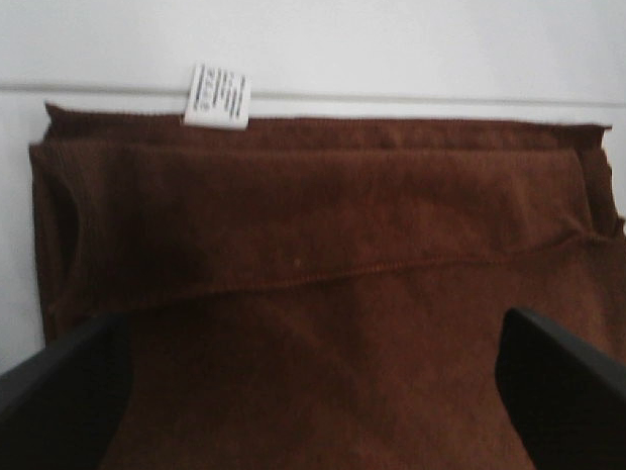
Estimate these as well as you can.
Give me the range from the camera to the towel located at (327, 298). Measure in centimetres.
22.0

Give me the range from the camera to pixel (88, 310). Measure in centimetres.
17.6

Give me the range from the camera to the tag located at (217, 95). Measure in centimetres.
21.7

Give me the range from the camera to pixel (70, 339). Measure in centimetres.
10.2

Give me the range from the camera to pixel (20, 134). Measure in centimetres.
18.2

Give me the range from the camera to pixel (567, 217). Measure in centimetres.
30.4

